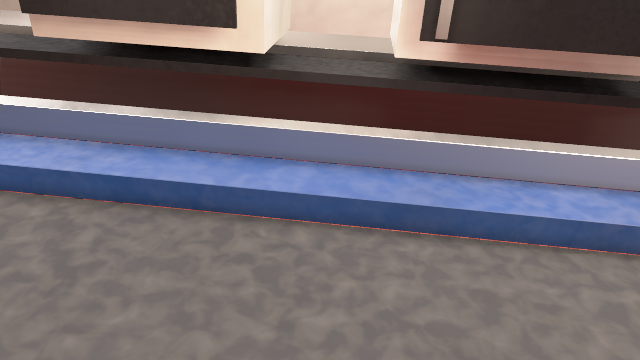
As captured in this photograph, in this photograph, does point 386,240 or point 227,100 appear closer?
point 386,240

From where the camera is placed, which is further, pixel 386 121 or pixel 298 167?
pixel 386 121

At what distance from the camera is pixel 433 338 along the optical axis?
713 mm

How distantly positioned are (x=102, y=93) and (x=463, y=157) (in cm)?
351.6

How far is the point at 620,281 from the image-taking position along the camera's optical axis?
34.01 inches

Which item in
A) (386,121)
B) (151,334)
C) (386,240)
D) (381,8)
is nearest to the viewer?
(151,334)

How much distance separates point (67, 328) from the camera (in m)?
0.692

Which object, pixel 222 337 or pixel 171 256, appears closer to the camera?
pixel 222 337

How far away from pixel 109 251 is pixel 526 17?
2125 mm

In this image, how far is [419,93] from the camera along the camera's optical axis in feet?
11.430

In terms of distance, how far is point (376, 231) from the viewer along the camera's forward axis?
0.971 metres

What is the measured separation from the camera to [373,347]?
27.20 inches

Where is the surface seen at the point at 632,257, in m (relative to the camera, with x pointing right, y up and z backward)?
(0.648, -0.161, -0.936)

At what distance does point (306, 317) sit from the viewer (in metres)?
0.739

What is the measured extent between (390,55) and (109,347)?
2620 millimetres

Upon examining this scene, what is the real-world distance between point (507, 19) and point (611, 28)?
489 mm

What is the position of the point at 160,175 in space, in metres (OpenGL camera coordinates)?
(-0.353, 0.010, -0.997)

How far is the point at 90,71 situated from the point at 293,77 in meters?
2.015

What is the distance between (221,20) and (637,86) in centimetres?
247.6

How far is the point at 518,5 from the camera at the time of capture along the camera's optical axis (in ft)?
7.064

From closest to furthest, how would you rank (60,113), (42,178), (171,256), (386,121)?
(171,256) < (42,178) < (60,113) < (386,121)

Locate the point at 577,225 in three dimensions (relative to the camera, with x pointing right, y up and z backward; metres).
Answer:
(0.529, -0.094, -0.927)

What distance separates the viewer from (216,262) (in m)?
0.851
